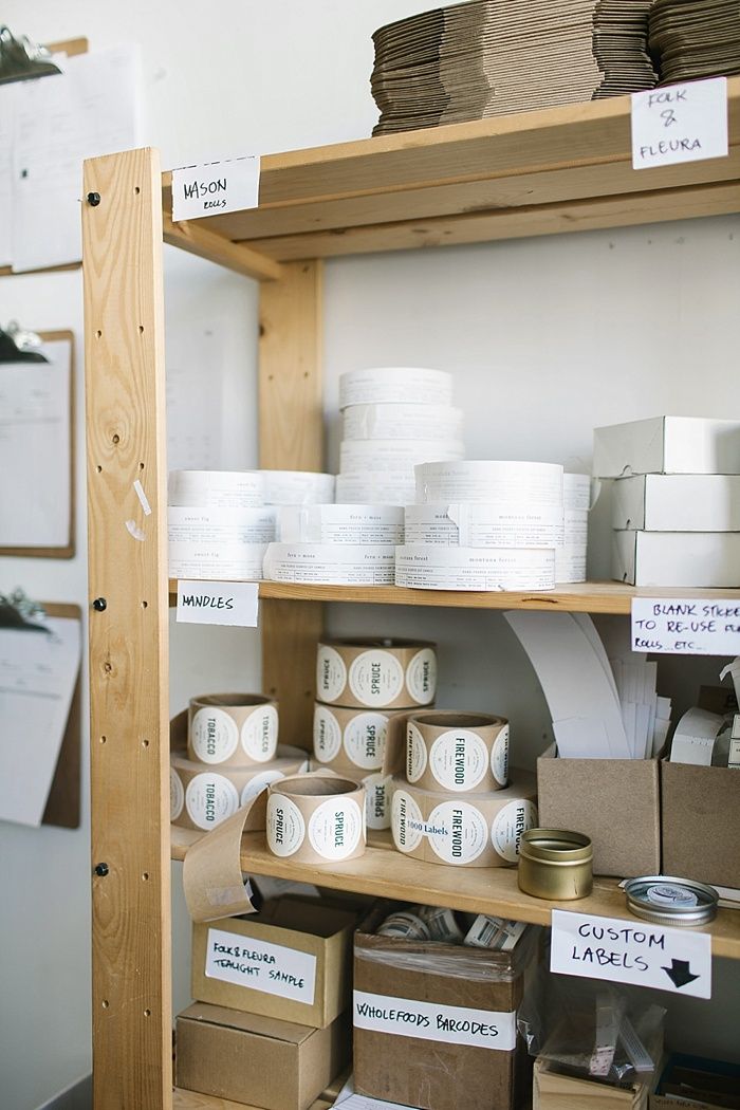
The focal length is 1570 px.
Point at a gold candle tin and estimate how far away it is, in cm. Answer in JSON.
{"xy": [556, 865], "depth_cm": 129.6}
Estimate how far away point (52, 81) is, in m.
1.841
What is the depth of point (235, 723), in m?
1.500
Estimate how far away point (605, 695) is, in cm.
141.0
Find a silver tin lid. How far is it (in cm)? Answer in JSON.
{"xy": [671, 901], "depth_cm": 127.5}
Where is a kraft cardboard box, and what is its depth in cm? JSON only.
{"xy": [277, 961], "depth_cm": 147.1}
